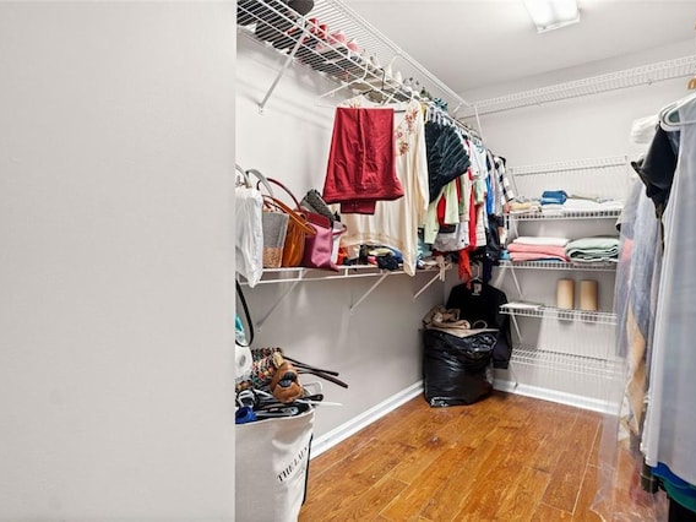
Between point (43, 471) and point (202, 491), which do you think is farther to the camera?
point (202, 491)

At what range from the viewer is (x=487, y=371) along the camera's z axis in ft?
9.76

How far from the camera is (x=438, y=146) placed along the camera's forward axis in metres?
2.11

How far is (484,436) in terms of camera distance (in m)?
2.28

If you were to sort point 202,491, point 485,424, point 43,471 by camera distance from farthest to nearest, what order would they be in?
point 485,424 > point 202,491 > point 43,471

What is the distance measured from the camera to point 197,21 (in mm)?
675

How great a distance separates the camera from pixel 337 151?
1851 millimetres

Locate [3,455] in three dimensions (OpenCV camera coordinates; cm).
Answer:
(-40, 23, 45)

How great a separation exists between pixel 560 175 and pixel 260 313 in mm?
2471

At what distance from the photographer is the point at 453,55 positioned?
8.86ft

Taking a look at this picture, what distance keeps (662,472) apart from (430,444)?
1415 mm

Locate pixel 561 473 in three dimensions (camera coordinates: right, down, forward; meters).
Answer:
(1.05, 1.04, 1.90)

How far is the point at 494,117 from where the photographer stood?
3200mm

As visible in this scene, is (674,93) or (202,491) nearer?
(202,491)

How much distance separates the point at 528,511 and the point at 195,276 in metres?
1.72

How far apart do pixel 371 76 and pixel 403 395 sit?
211 cm

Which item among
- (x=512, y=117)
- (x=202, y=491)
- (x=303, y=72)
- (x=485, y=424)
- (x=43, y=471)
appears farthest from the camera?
(x=512, y=117)

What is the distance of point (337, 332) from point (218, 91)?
1.70 m

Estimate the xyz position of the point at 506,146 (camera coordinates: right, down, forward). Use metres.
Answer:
(1.29, -0.93, 3.15)

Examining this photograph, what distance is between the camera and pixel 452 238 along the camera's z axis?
7.65ft

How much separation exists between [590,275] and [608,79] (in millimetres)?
1331

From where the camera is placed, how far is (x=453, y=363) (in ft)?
9.02

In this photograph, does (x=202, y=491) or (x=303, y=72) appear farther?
(x=303, y=72)
